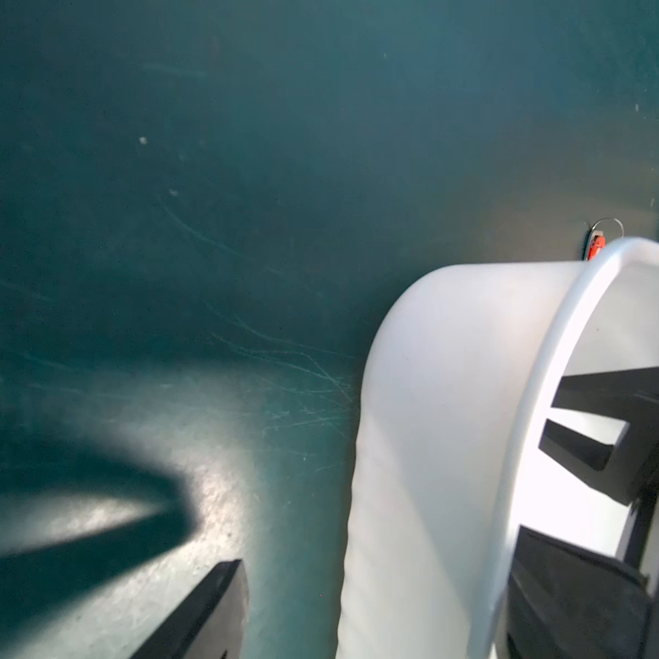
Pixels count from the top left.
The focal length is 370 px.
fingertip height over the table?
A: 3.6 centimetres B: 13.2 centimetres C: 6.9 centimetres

A: 3.6 centimetres

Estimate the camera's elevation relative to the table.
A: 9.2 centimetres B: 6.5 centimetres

A: 9.2 centimetres

